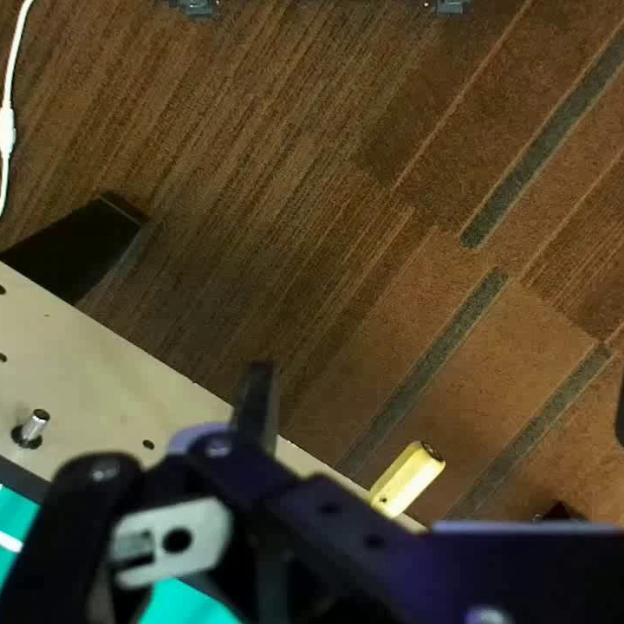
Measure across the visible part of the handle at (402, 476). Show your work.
True size: about 3.9 cm
Edge pixels: (390, 465), (420, 493)
Size in pixels = sqrt((420 - 390)^2 + (493 - 465)^2) = 41 px
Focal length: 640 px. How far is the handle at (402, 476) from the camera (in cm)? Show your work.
Distance = focal length * true size / size in pixels = 640 * 3.9 / 41 = 60.9 cm
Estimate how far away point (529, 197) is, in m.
1.244
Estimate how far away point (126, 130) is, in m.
1.189
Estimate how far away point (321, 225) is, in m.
1.255
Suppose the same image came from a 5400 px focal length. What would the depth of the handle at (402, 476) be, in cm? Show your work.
Distance = focal length * true size / size in pixels = 5400 * 3.9 / 41 = 513.7 cm
